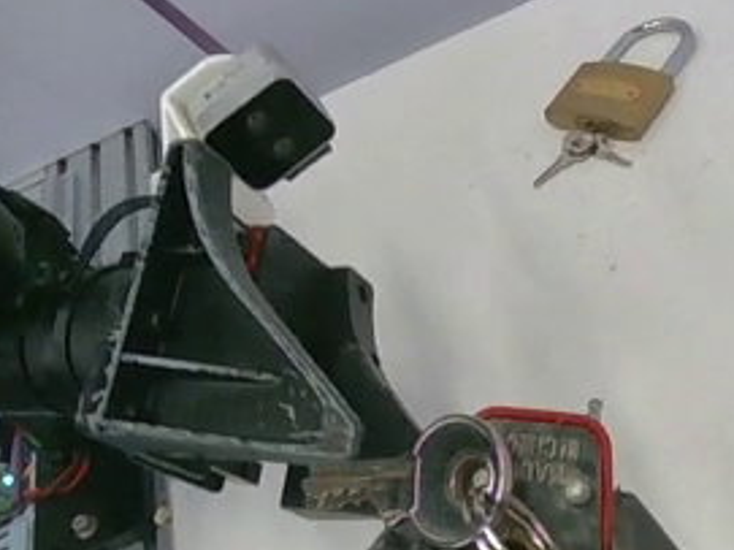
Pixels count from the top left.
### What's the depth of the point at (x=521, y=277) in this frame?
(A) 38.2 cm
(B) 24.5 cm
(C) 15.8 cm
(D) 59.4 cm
(D)

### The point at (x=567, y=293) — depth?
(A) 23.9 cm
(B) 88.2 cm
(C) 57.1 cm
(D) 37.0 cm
(C)

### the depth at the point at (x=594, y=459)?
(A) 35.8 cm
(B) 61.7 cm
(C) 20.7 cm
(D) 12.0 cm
(D)

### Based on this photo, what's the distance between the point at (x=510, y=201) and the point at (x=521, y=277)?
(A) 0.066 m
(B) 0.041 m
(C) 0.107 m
(A)

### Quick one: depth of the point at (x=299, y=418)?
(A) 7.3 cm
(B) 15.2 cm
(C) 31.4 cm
(C)

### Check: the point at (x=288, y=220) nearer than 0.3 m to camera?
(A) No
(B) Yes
(A)

